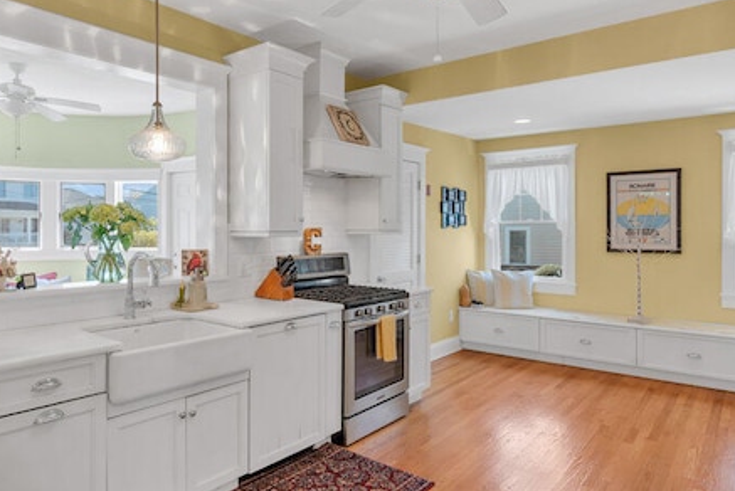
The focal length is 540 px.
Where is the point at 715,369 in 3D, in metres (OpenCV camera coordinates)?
(2.90, 1.03, 4.85)

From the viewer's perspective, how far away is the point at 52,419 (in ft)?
6.60

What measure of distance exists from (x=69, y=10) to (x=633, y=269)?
5368 millimetres

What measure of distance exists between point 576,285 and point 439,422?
110 inches

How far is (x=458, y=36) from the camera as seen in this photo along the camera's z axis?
3730 millimetres

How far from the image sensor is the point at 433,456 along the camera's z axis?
3389 mm

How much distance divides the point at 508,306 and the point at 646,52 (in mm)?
3218

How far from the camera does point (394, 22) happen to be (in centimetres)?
349

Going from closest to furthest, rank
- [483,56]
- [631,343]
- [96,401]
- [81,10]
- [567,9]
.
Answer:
[96,401] → [81,10] → [567,9] → [483,56] → [631,343]

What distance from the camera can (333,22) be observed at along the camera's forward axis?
3483 mm

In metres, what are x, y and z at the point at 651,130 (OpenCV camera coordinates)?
(2.76, -1.13, 5.53)

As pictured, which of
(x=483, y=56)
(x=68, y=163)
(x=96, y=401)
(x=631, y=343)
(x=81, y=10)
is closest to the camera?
(x=96, y=401)

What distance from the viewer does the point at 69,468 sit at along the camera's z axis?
209 cm

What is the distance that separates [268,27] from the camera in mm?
3538

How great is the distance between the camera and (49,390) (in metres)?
2.01

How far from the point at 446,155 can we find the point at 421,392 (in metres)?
2.69

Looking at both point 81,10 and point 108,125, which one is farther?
point 108,125

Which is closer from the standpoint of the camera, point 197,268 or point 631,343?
point 197,268

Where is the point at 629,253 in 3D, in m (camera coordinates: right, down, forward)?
(2.62, 0.07, 5.72)

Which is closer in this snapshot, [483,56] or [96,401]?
[96,401]

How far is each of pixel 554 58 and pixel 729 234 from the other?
275 centimetres

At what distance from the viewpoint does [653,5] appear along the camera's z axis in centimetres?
331

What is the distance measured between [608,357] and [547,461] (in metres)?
2.32
